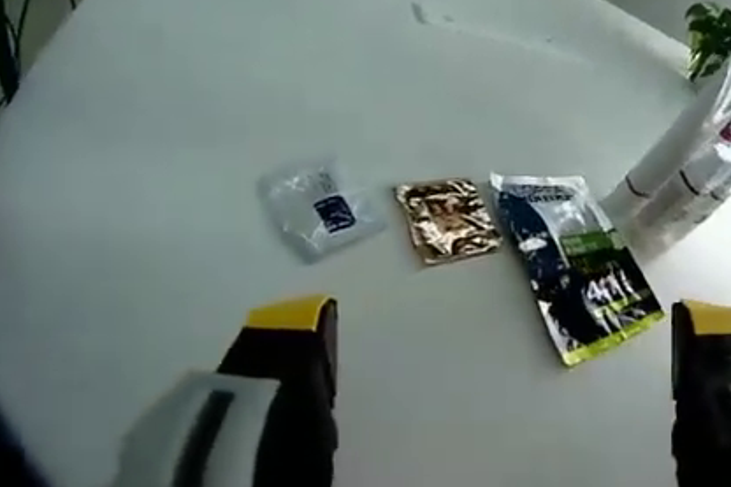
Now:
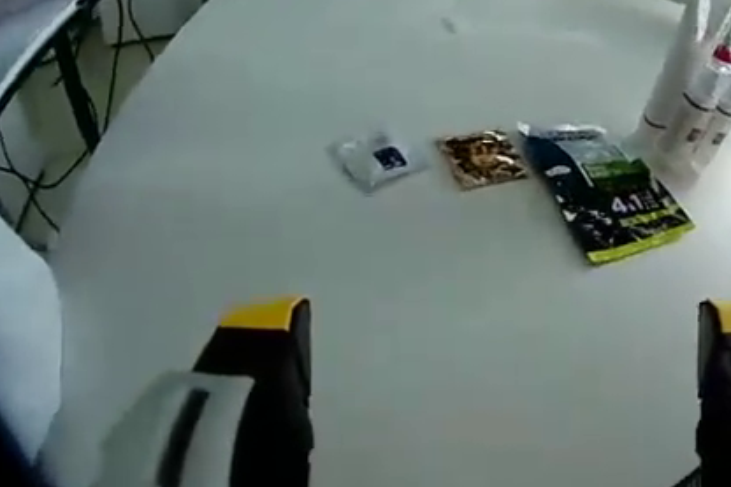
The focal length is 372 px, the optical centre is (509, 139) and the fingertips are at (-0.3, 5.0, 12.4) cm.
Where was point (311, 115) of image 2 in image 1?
[241, 127]
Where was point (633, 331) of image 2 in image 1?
[601, 437]
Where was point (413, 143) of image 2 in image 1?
[365, 190]
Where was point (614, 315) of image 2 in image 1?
[583, 422]
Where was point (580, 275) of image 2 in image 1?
[551, 378]
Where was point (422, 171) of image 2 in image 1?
[375, 234]
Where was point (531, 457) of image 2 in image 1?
out of view
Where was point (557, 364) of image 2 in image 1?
[527, 479]
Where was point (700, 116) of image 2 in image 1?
[692, 199]
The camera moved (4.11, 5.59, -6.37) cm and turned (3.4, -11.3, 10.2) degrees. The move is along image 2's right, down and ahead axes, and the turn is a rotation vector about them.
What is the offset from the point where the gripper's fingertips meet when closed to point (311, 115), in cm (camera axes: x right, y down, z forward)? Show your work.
Same point in image 1: (241, 127)
Lens distortion: too large to triangulate
Depth by eye ≈ 30.6 cm
Right of the camera ≈ -18.1 cm
Down from the camera ≈ -2.2 cm
From the fingertips = (right, down, depth) - fingertips = (-18.1, -2.2, 30.6) - (-0.3, 5.0, 12.4) = (-17.8, -7.2, 18.2) cm
Would the fingertips close on that exact spot? no
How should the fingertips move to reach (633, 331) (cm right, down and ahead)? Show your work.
Same point in image 1: (601, 437)
Lens distortion: too large to triangulate
Depth by eye ≈ 20.5 cm
Right of the camera ≈ 7.9 cm
Down from the camera ≈ 12.2 cm
From the fingertips = (right, down, depth) - fingertips = (7.9, 12.2, 20.5) - (-0.3, 5.0, 12.4) = (8.2, 7.2, 8.1) cm
Would the fingertips close on that exact spot? no
